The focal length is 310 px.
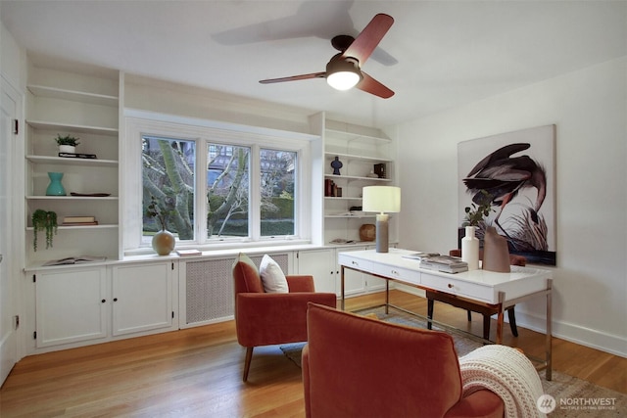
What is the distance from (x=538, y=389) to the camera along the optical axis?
116cm

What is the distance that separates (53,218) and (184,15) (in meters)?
2.09

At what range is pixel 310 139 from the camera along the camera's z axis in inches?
174

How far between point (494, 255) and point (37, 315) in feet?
12.2

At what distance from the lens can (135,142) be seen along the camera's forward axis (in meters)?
3.40

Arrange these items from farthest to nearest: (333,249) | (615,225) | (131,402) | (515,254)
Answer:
(333,249)
(515,254)
(615,225)
(131,402)

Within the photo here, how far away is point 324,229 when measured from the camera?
4.49 metres

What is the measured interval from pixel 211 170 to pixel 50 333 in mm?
2205

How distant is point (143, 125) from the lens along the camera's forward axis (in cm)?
343

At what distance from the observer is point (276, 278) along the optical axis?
245cm

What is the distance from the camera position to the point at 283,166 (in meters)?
4.42

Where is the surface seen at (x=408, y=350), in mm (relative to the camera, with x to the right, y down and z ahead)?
(310, 467, 1018)

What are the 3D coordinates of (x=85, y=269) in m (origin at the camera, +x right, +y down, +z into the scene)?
(-2.05, 0.55, 2.79)

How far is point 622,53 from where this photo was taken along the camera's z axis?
2.58m

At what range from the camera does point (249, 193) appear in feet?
13.6

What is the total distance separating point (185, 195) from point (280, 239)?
1369mm

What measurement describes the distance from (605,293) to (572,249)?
44 cm

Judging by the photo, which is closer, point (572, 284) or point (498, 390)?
point (498, 390)

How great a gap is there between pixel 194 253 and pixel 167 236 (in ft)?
1.08

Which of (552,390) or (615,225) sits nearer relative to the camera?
(552,390)

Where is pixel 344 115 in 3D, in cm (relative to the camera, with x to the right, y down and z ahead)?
(43, -132, 436)

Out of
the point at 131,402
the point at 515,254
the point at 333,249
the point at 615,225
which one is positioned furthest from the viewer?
the point at 333,249

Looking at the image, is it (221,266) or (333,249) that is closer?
(221,266)
